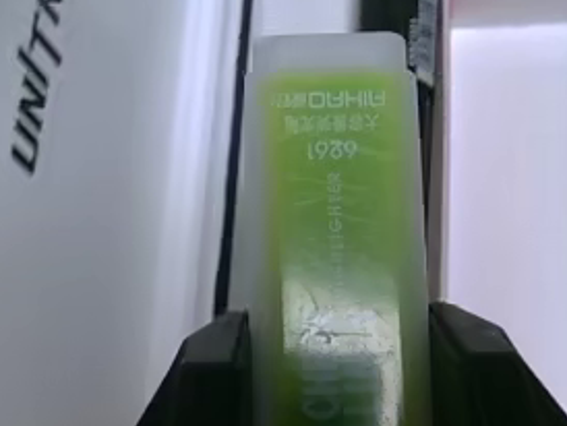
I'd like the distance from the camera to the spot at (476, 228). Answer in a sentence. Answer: The distance from the camera to the spot at (476, 228) is 17.7 centimetres.
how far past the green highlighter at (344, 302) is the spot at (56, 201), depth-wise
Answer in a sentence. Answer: Seen from the camera, the spot at (56, 201) lies further off than the green highlighter at (344, 302) by about 3.9 centimetres.
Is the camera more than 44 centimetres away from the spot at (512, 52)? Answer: no
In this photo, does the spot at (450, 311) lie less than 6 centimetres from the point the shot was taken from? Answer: no
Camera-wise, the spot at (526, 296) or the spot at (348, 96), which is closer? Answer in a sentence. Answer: Checking the spot at (526, 296) against the spot at (348, 96), the one with less depth is the spot at (348, 96).
